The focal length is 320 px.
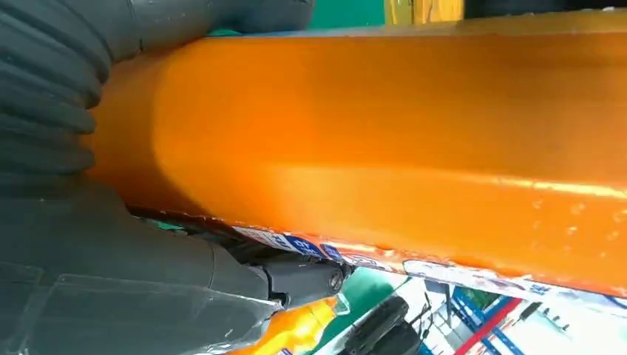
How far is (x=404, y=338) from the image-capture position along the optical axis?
0.845 meters

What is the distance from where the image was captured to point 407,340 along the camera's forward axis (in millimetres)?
844

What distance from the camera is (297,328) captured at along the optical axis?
46.9 cm

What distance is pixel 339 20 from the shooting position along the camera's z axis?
261mm

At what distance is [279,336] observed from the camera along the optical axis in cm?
46.0

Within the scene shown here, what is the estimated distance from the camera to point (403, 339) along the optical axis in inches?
33.18

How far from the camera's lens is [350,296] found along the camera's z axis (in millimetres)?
634
